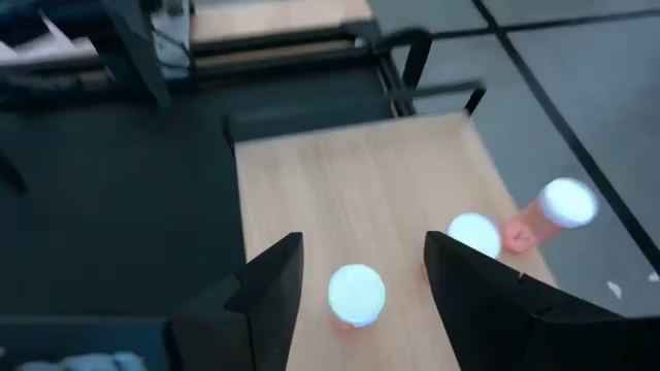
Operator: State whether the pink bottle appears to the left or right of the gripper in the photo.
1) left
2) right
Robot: 2)
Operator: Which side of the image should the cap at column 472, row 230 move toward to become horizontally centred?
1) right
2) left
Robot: 2)
